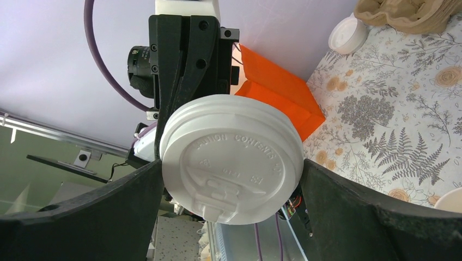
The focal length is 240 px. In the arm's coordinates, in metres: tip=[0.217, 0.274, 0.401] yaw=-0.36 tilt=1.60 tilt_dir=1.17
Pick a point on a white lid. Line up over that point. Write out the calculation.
White lid: at (231, 148)
Going straight down, the gripper lands at: (231, 162)
Offset right in the image ≈ 0.024 m
Offset up in the image ≈ -0.011 m (as if seen from straight overhead; perspective puts the point's pixel above the landing spot)
Image right, in the arm's axes = (cos(yaw), sin(yaw)) = (cos(-0.36), sin(-0.36)) = (0.936, -0.352)
Image up, in the arm's axes = (-sin(yaw), cos(yaw)) = (0.352, 0.936)
Move = offset right × image right + offset up × image up = 0.024 × (0.936, -0.352) + (-0.011) × (0.352, 0.936) = (0.019, -0.019) m
New position = tip + move = (0.217, 0.274) + (0.019, -0.019) = (0.236, 0.255) m
Distance to move = √(0.019² + (-0.019)²) = 0.027 m
Lined up already (within 0.02 m)? 0.027 ≥ 0.02, so no
